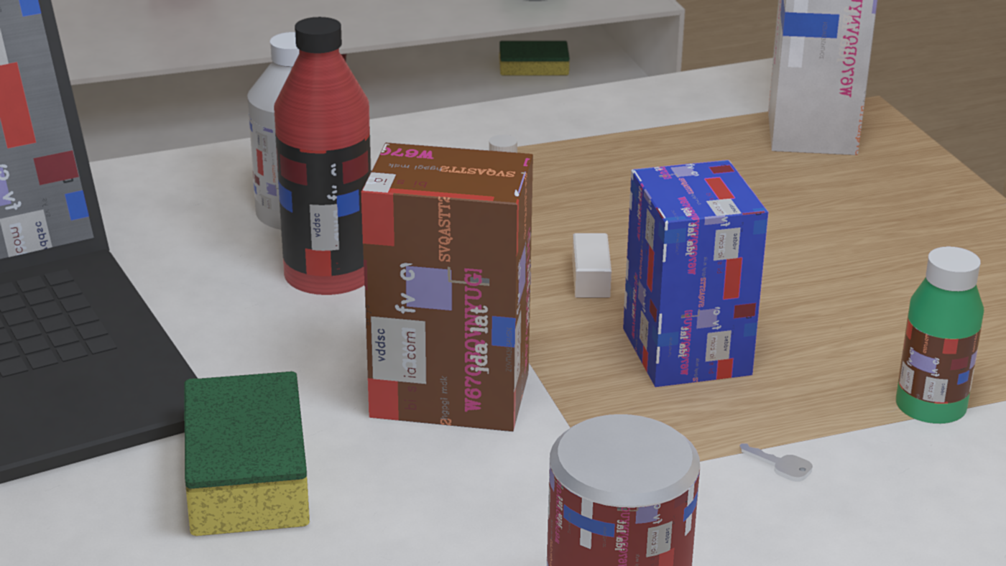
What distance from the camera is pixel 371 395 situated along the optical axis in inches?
42.43

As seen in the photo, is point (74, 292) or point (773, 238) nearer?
point (74, 292)

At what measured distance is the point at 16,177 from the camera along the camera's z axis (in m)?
1.213

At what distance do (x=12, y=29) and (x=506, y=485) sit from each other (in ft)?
1.571

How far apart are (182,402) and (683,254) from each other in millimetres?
316

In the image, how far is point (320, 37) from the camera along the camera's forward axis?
113.4 cm

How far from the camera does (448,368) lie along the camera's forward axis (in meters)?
1.059

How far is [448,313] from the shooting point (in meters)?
1.040

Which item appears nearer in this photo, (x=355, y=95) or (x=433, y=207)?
(x=433, y=207)

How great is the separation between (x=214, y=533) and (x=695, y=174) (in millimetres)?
369

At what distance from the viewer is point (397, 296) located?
1.039m

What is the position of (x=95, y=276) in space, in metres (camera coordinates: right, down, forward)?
(-0.276, -0.004, 1.207)

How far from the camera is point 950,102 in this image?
360.8cm

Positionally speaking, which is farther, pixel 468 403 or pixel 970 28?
pixel 970 28

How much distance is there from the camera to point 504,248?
1.012 metres

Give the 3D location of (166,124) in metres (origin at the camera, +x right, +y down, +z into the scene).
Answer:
(-0.429, -0.202, 2.266)

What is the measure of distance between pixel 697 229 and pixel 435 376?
7.07 inches

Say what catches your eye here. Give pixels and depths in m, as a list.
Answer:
- bottle (941, 339): 1.057 m
- sponge (244, 454): 0.987 m
